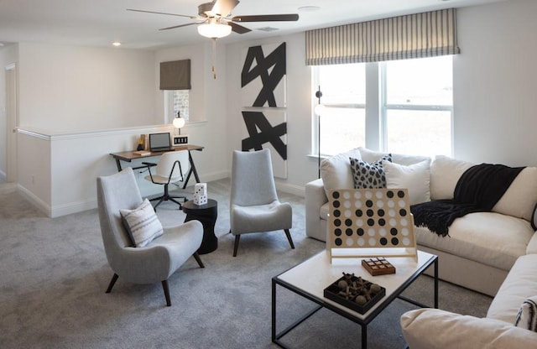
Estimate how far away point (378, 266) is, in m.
2.305
